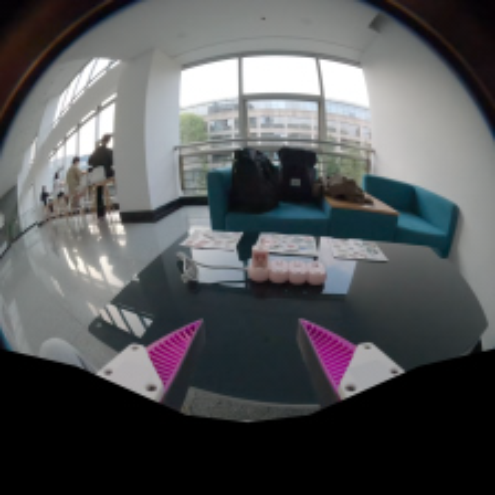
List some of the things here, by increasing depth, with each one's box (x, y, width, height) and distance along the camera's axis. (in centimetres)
pink power strip: [247, 261, 80, 24]; 45.7 cm
white cable: [177, 252, 70, 31]; 51.6 cm
printed paper sheet: [331, 239, 58, 22]; 62.6 cm
printed paper sheet: [259, 234, 59, 22]; 67.5 cm
printed paper sheet: [181, 230, 62, 22]; 72.7 cm
wooden side table: [325, 192, 75, 49]; 93.6 cm
teal sofa: [208, 168, 121, 68]; 101.8 cm
brown bag: [314, 175, 59, 28]; 102.5 cm
black backpack: [230, 148, 48, 64]; 104.6 cm
black backpack: [278, 148, 38, 53]; 133.2 cm

